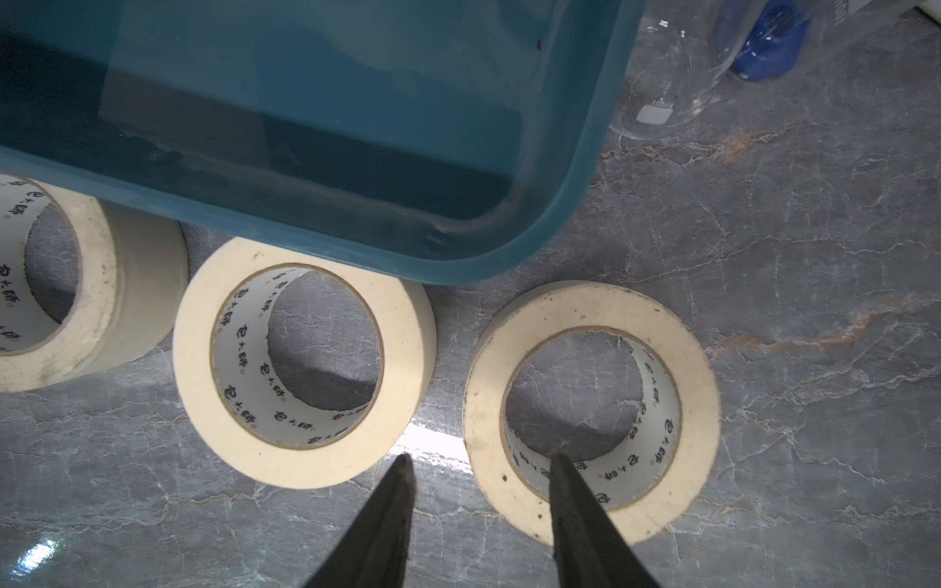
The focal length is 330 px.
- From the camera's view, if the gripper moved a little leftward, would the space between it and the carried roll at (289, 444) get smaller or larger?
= smaller
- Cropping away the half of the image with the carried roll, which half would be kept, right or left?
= right
